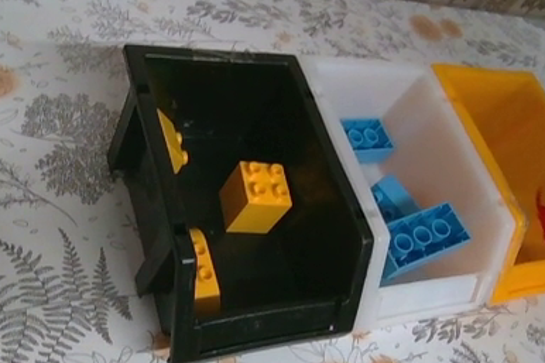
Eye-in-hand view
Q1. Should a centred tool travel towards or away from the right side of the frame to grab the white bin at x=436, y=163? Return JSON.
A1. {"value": "towards"}

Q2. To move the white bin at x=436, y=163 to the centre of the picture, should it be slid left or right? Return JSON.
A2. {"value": "left"}

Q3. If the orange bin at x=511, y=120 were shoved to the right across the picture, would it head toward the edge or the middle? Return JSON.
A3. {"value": "the edge"}

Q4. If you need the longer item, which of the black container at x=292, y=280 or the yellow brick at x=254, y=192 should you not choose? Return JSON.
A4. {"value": "the yellow brick"}

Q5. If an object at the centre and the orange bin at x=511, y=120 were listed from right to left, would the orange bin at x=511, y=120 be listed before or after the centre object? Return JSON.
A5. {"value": "before"}

